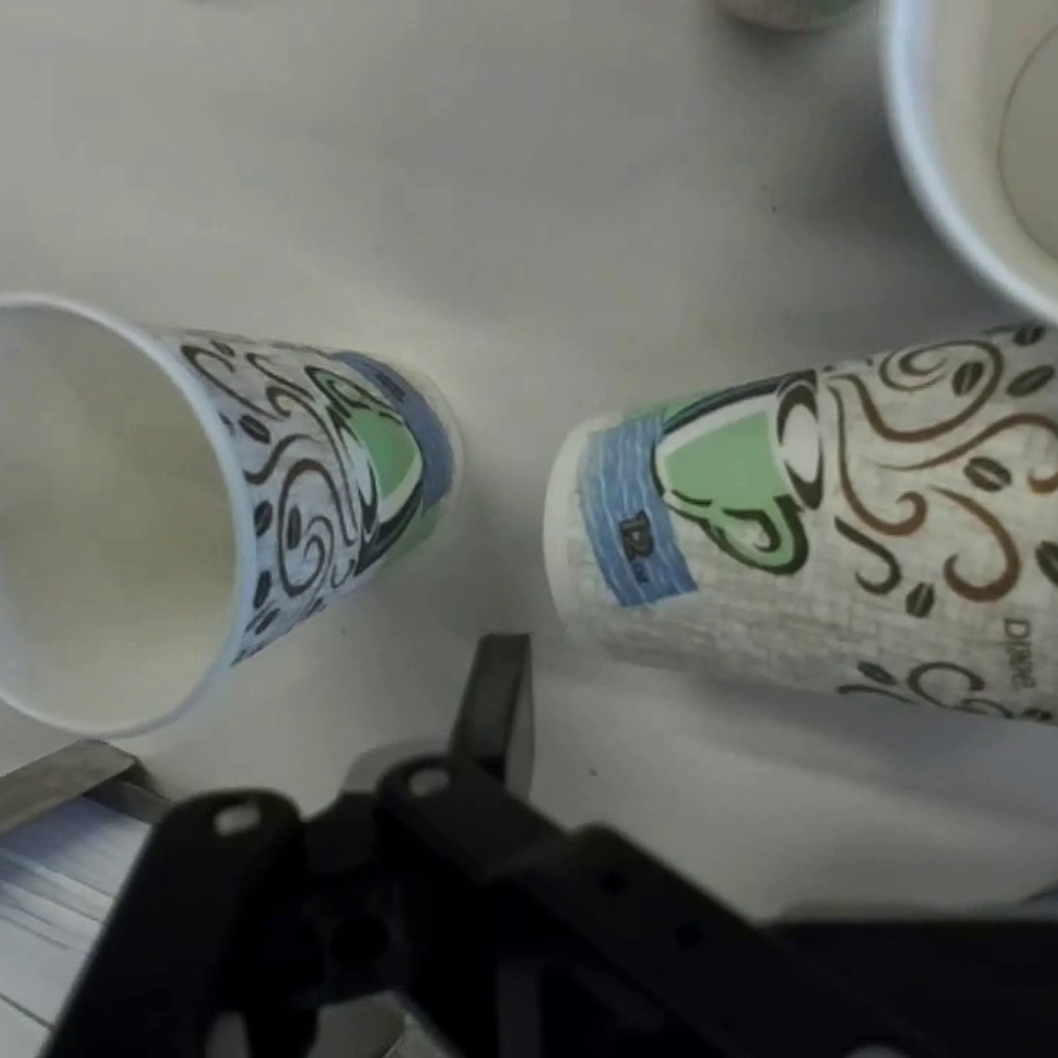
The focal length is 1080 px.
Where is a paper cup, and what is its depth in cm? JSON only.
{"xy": [163, 482], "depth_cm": 27.6}
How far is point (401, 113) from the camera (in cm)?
29.5
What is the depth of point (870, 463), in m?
0.21
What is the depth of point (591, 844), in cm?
9.7
